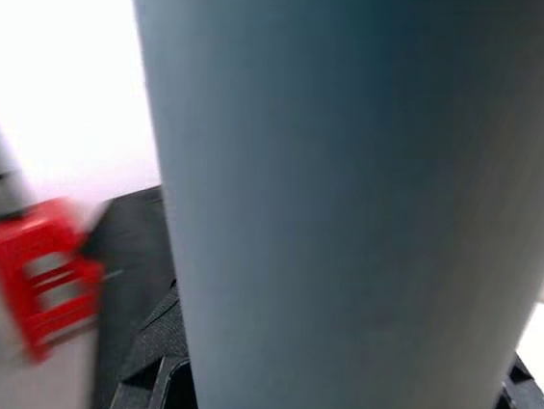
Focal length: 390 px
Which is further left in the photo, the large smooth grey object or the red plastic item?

The red plastic item is to the left of the large grey object.

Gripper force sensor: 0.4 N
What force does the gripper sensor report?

0.4 N

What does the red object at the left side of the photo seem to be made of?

Plastic

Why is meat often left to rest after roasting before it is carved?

Resting helps the meat hold on to its juices when it is cut.

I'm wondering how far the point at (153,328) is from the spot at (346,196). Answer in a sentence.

Measured in 3D, the distance from the spot at (346,196) to the point at (153,328) is 1.8 inches.

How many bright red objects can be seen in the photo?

There is one bright red object.

